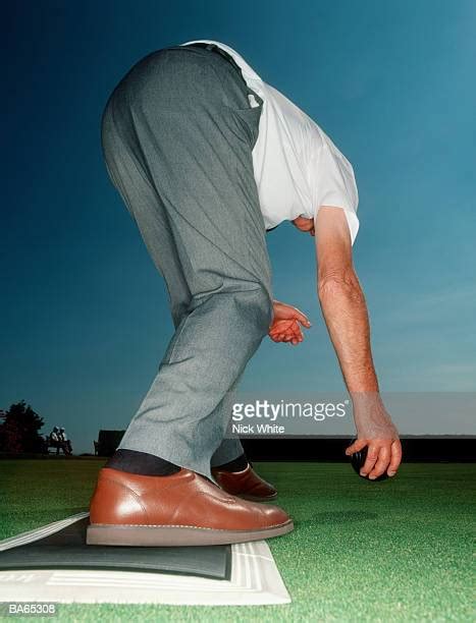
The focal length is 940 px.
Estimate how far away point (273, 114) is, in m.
1.712
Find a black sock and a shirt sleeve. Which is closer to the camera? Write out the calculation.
Black sock: pixel (141, 463), depth ~ 144.6 cm
Shirt sleeve: pixel (335, 184), depth ~ 171.5 cm
Depths: 144.6 < 171.5
Closer to the camera: black sock
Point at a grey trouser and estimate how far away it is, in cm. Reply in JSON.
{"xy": [194, 239], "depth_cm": 157.7}
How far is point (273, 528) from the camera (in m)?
1.566
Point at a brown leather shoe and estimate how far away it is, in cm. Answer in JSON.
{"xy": [174, 512], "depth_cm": 144.5}
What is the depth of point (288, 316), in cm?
213.8
